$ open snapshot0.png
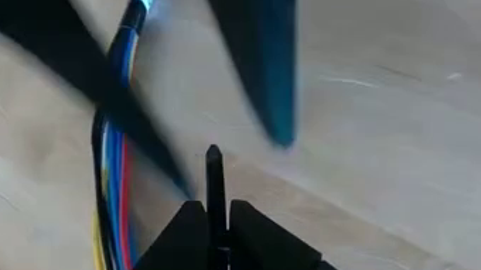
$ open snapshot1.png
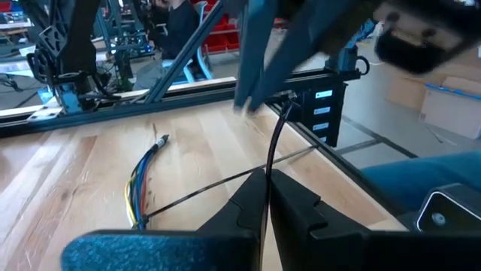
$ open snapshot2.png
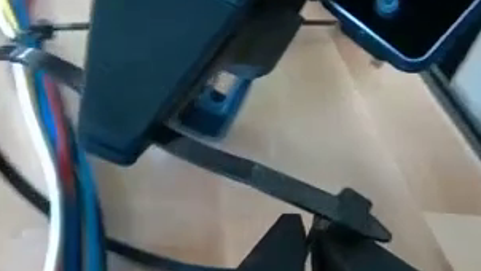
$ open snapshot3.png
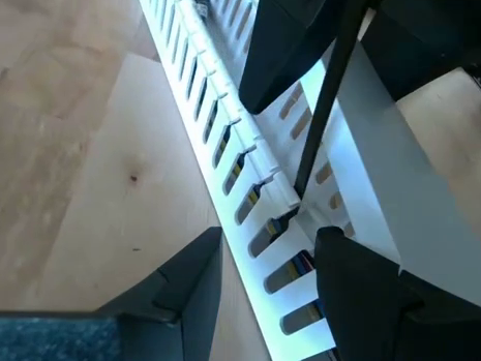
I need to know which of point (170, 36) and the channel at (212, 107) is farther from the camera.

Point (170, 36).

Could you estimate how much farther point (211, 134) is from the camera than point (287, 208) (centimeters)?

2.5 cm.

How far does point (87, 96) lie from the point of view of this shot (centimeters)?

13.4 cm.

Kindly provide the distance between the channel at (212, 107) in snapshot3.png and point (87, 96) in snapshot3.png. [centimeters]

5.2 cm.

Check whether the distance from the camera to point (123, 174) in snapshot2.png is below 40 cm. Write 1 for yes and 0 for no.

1

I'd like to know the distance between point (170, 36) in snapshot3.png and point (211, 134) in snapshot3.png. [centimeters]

5.6 cm.

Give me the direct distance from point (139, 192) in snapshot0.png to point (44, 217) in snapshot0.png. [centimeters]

4.0 cm.

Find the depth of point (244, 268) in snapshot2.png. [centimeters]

7.7 cm.

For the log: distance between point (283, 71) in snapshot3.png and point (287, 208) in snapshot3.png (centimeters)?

4.1 cm.

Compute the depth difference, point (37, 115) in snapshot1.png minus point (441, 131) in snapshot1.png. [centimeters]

-157.5 cm.

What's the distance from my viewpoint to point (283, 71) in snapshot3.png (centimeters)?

10.0 cm.

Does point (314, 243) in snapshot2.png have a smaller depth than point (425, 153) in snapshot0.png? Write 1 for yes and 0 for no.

1

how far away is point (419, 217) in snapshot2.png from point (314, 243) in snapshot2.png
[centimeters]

13.5 cm.

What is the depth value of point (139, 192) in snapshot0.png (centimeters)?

16.1 cm.

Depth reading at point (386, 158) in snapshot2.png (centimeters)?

23.8 cm.

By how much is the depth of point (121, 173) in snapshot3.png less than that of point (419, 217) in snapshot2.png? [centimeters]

8.9 cm.

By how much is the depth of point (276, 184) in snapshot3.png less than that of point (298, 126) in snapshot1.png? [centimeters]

30.3 cm.

